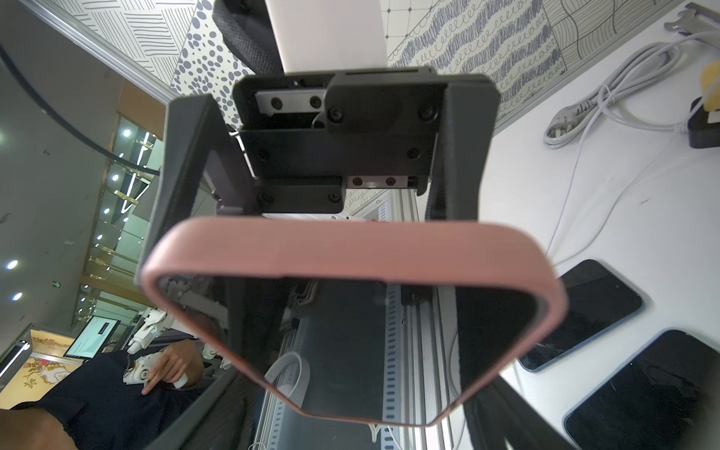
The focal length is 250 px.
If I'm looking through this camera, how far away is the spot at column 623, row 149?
Around 14.1 in

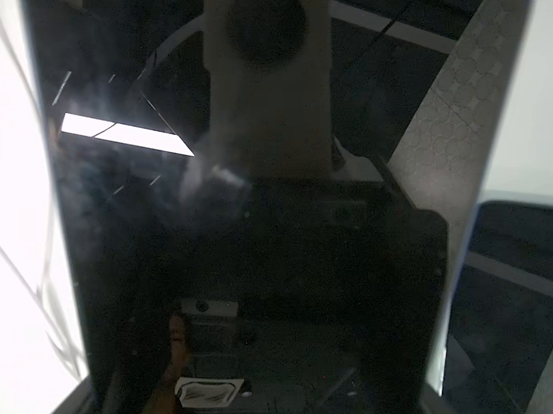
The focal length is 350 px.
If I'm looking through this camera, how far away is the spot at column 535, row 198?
Around 5.4 in

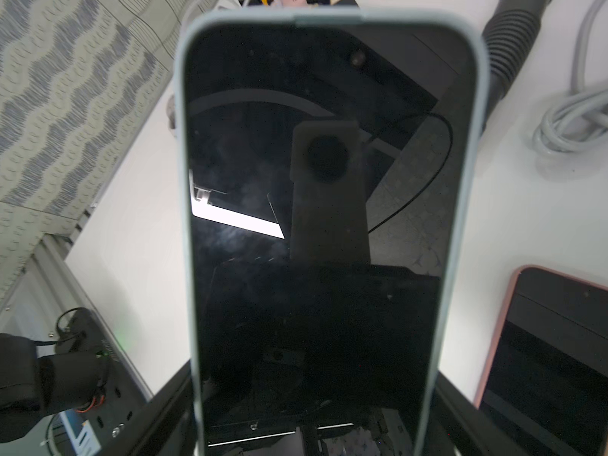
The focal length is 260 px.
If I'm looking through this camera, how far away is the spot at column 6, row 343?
Around 10.8 in

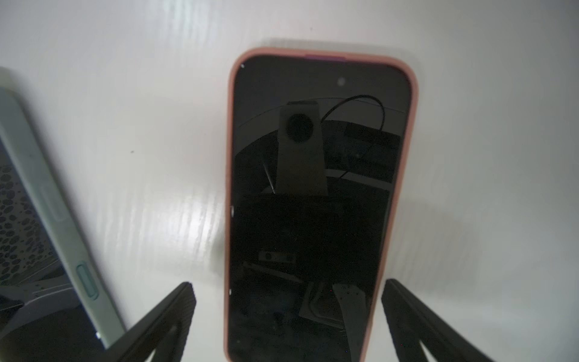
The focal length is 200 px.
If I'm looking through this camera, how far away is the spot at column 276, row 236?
Around 3.8 in

